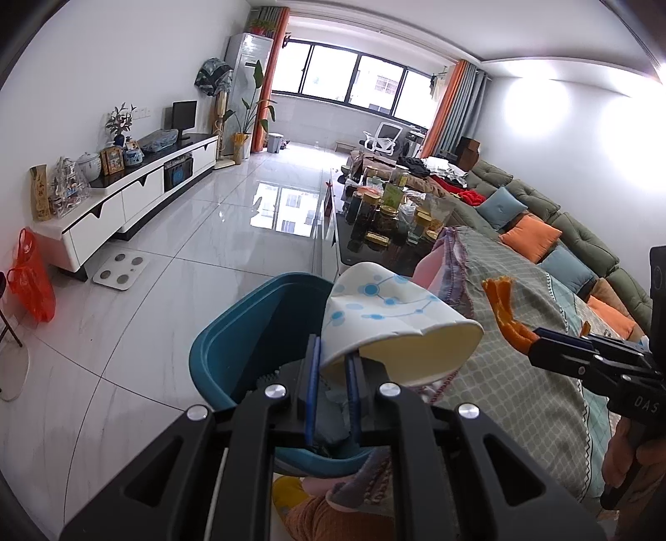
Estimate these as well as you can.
Looking through the camera, the spot at (360, 369) is about 0.09 meters away.
Measured from the camera, the farther of the spot at (237, 83) and the spot at (224, 288) is the spot at (237, 83).
In this photo, of the spot at (291, 77) and the spot at (253, 246), the one closer to the camera is the spot at (253, 246).
The nearer to the camera, of the spot at (180, 310) and the spot at (155, 116), is the spot at (180, 310).
The actual distance between the spot at (291, 77) and the spot at (253, 246) is close to 4.09 meters.
